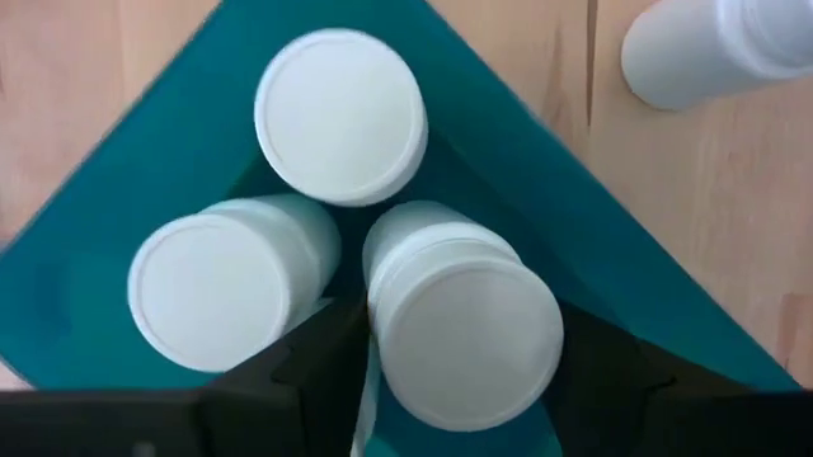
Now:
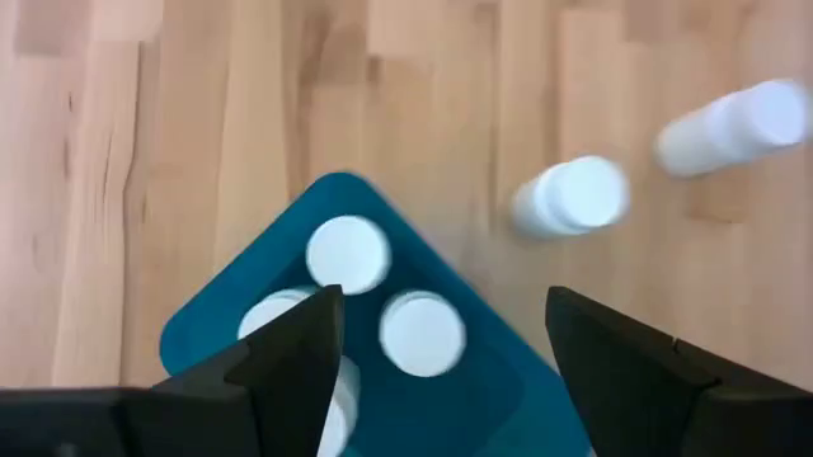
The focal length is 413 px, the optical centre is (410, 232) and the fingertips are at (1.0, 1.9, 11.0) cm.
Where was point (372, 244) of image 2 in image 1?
[396, 96]
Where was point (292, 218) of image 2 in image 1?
[222, 42]
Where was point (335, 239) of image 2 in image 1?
[314, 88]
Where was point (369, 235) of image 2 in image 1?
[387, 74]
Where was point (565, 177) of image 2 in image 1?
out of view
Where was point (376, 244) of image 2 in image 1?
[404, 96]
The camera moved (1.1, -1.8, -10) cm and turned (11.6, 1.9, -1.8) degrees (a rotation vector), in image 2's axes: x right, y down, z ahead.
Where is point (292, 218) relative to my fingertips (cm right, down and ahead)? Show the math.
In image 1: (222, 42)
Lens distortion: small
Without the rotation = (222, 42) rotated by (-11.6, -1.9, 1.8) degrees = (223, 128)
Disparity in y = 128 - 218 = -90 px
Pixels from centre = 128 - 232 = -104 px
Depth = (focal length * move down - pixels from centre * move ahead) / disparity = (413 * (-1.8) - (-104) * (-10)) / (-90) = (-743.4 - 1040) / (-90) = -1783.4 / (-90) = 19.8 cm
Right of the camera = (x - centre x) * depth / focal length = (292 - 410) * 19.8 / 413 = -5.7 cm
Down from the camera = (y - centre y) * depth / focal length = (218 - 232) * 19.8 / 413 = -0.7 cm
Offset = (right, down, depth) - fingertips = (-5.7, -0.7, 19.8) - (1.0, 1.9, 11.0) = (-6.7, -2.6, 8.8) cm
Between the fingers? no
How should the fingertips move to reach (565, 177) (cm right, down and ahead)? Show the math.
In image 1: out of view, so can't triangulate
Depth by eye: about 20.0 cm
Right of the camera = (x - centre x) * depth / focal length = (565 - 410) * 20.0 / 413 = 7.5 cm
Down from the camera = (y - centre y) * depth / focal length = (177 - 232) * 20.0 / 413 = -2.7 cm
Offset = (right, down, depth) - fingertips = (7.5, -2.7, 20.0) - (1.0, 1.9, 11.0) = (6.5, -4.6, 9.0) cm
Between the fingers? no
